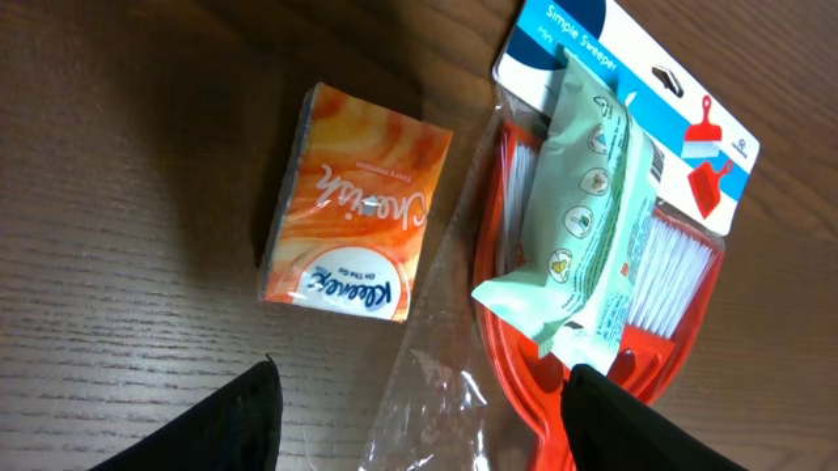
Query: How far ahead, along the approach direction, is the orange tissue pack at (368, 155) from the gripper fingers?
Result: 7cm
Query: Alignment to the orange tissue pack at (368, 155), two components please: lateral and vertical.
Result: left: 2cm, up: 3cm
Query: Is the pale green wipes packet at (563, 298) to the gripper's left or to its right?
Result: right
Query: Along the approach axis only, how far from the fingertips to the pale green wipes packet at (563, 298)?
Result: 6cm
